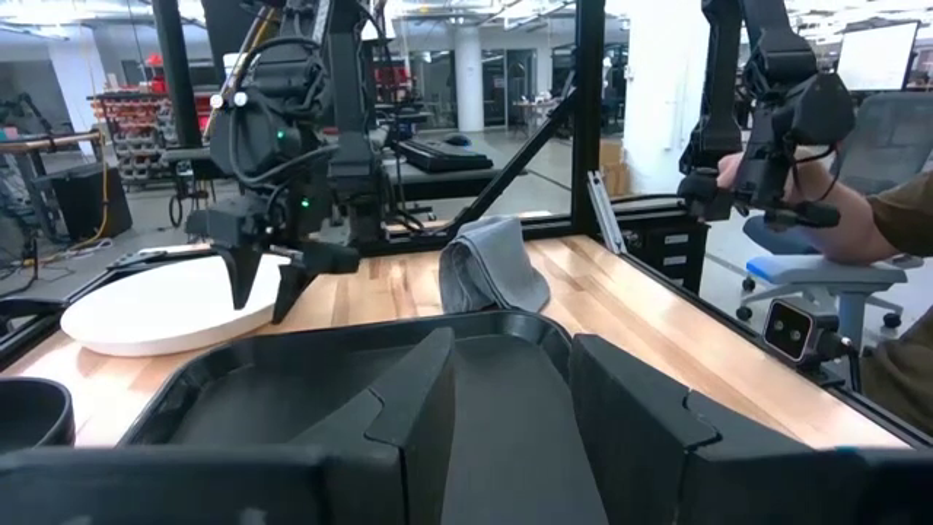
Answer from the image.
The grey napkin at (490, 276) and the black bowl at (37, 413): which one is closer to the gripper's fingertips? The black bowl
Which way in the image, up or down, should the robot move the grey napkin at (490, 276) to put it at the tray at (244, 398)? Down
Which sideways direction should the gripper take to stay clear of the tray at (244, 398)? Right
